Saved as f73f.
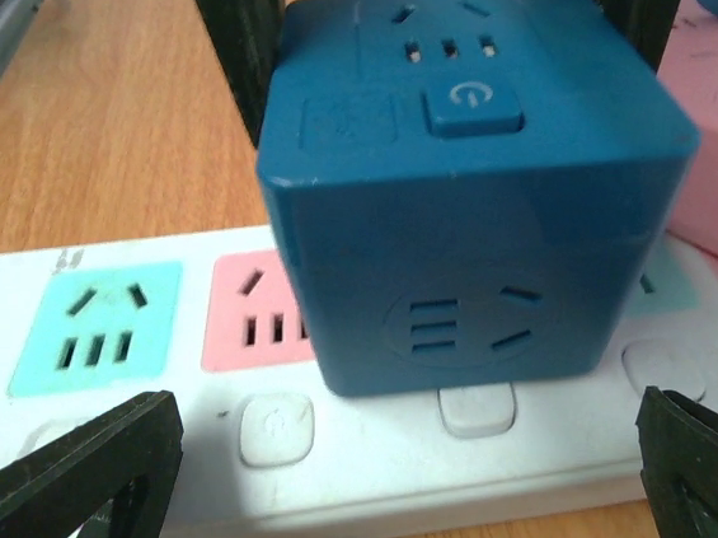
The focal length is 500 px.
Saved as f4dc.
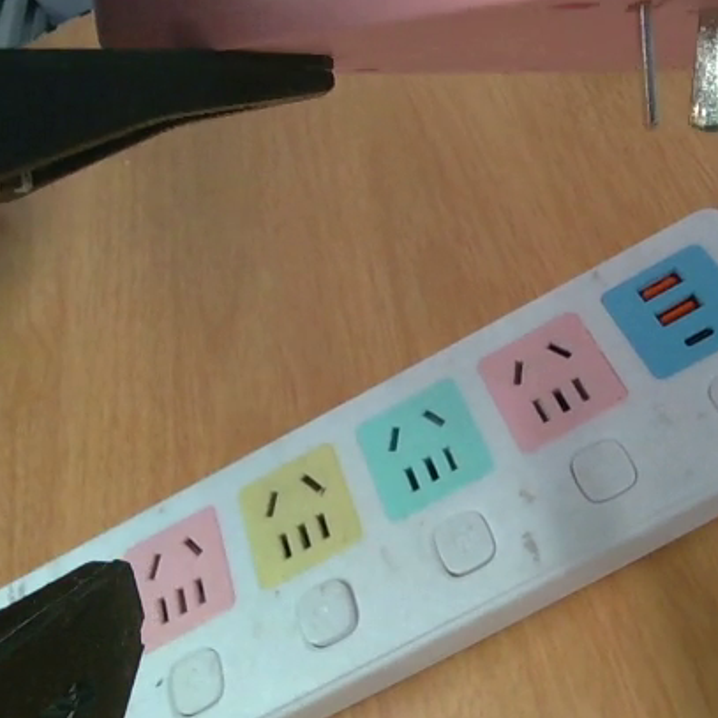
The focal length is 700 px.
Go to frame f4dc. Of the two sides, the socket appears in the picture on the right.
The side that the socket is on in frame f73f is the left.
